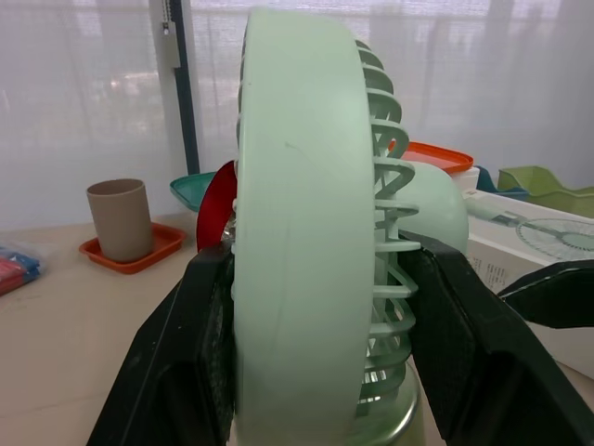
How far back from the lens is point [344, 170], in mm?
66 mm
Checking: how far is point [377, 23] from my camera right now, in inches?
29.7 in
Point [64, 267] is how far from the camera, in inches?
19.1 in
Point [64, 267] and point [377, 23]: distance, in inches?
28.6 in
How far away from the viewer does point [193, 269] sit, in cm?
7.4 cm
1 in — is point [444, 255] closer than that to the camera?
no
